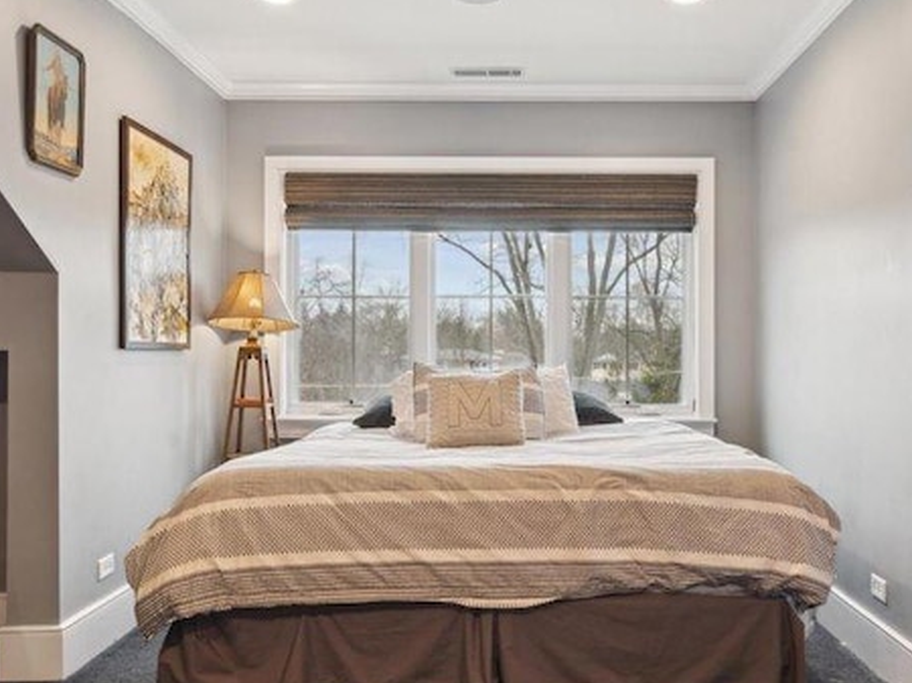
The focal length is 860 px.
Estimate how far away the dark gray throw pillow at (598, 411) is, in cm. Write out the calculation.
Edges: (576, 418), (622, 418)
Physical size ~ 22.1 cm
Apparent size = 622 - 576 = 46 px
Distance = focal length * physical size / apparent size = 860 * 22.1 / 46 = 413.2 cm
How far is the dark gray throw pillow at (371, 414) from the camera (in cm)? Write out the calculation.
Edges: (353, 420), (394, 420)
Physical size ~ 19.5 cm
Apparent size = 394 - 353 = 41 px
Distance = focal length * physical size / apparent size = 860 * 19.5 / 41 = 409.0 cm
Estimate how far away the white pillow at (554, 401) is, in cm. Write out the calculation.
Edges: (552, 367), (562, 434)
Physical size ~ 31.7 cm
Apparent size = sqrt((562 - 552)**2 + (434 - 367)**2) = 68 px
Distance = focal length * physical size / apparent size = 860 * 31.7 / 68 = 400.9 cm
